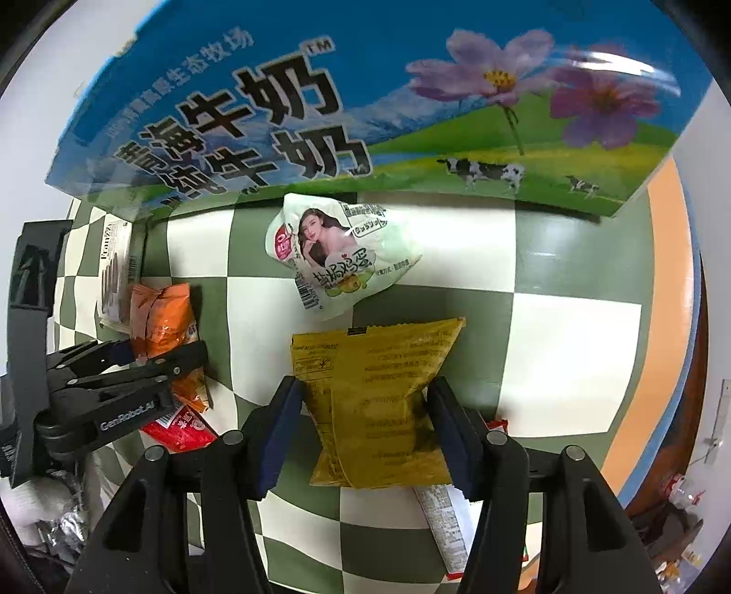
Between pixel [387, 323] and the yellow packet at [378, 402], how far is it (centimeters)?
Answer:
4.1 centimeters
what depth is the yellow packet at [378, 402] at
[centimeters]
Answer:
10.0 centimeters
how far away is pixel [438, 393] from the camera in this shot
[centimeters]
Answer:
9.6 centimeters
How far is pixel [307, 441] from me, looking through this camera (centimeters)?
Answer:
14.2 centimeters
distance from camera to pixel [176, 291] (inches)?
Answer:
5.8 inches
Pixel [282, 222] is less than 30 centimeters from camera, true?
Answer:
Yep
